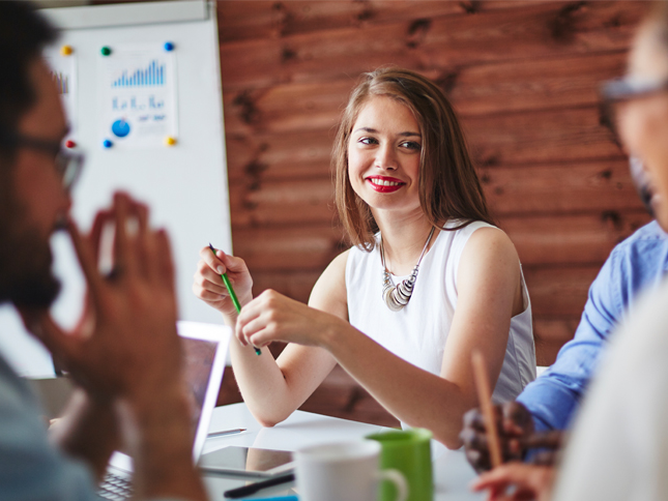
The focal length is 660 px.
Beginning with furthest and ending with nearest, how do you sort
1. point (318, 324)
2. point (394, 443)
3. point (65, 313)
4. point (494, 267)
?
1. point (65, 313)
2. point (494, 267)
3. point (318, 324)
4. point (394, 443)

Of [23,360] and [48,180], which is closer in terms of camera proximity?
[48,180]

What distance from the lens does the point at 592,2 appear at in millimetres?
2366

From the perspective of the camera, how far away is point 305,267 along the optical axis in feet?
9.36

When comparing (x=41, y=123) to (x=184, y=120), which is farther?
(x=184, y=120)

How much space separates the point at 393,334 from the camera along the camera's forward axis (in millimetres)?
1579

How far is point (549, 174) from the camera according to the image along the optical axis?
2.47 m

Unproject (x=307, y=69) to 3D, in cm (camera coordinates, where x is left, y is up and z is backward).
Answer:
(11, 76, -277)

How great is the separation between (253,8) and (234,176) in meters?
0.72

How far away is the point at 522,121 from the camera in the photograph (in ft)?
8.19

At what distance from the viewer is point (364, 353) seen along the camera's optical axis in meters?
1.11

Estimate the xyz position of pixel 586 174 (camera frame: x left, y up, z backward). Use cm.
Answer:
(-94, 28, -242)

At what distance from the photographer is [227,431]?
4.44ft

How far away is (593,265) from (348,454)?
6.58 feet

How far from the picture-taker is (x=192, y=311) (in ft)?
8.30

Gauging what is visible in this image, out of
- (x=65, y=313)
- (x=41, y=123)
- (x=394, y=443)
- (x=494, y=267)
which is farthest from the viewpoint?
(x=65, y=313)

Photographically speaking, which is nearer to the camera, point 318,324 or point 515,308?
point 318,324

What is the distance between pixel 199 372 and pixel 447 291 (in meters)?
0.61

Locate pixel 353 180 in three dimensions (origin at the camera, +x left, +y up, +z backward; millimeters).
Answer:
(-50, 175, -1642)

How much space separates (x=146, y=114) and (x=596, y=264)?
1.82 metres

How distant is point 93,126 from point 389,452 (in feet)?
7.37

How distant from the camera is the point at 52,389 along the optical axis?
2.14m

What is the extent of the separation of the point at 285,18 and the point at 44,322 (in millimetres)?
2420
